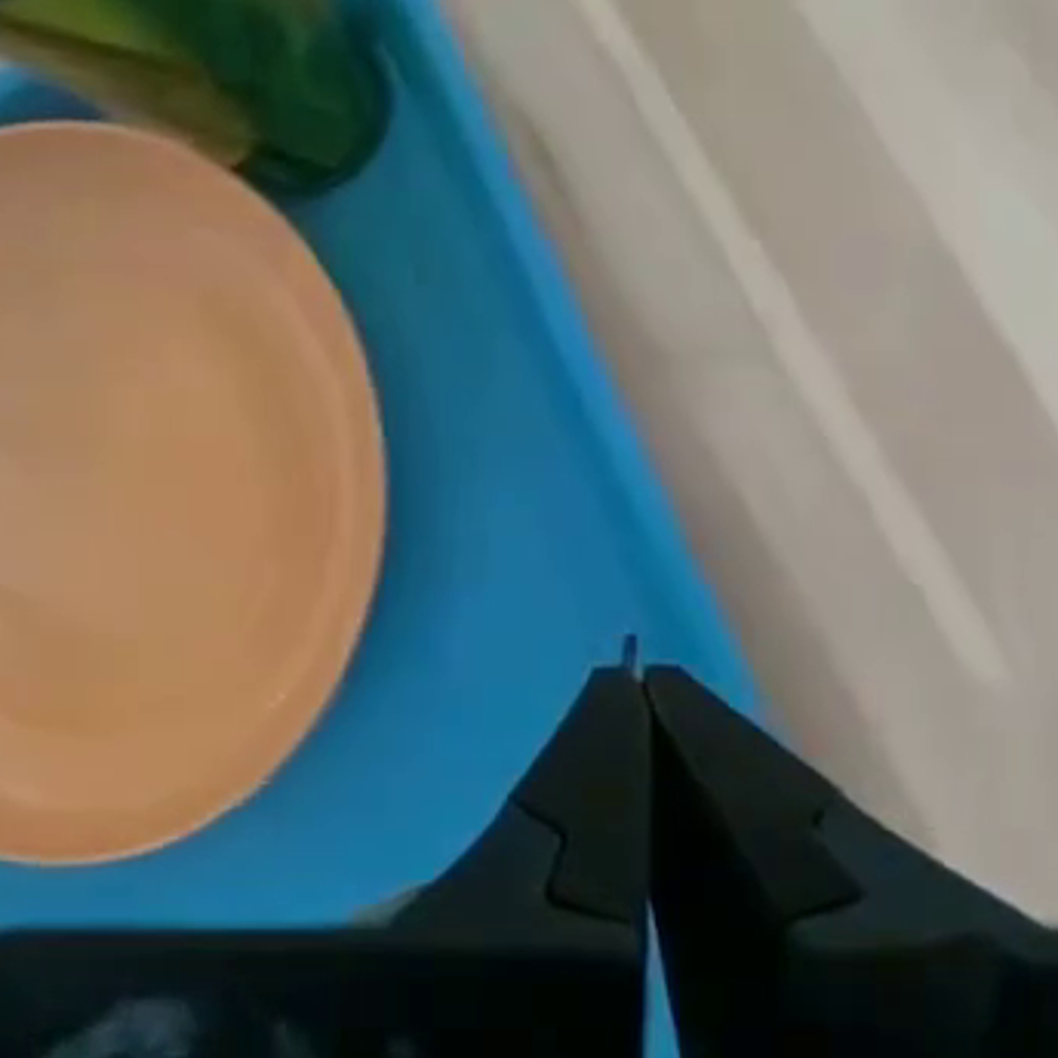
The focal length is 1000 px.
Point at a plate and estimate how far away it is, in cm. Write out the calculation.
Position in the image: (63, 487)
Edges: (59, 124), (59, 862)
Size in the image = 862 - 124 = 738 px
Real size ≈ 25.2 cm
Distance = focal length × real size / size in the image = 1000 × 25.2 / 738 = 34.1 cm
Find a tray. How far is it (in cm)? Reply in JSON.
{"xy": [536, 567], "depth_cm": 33.1}
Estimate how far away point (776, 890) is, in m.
0.06
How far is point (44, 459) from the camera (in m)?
0.36
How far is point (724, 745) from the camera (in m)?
0.08
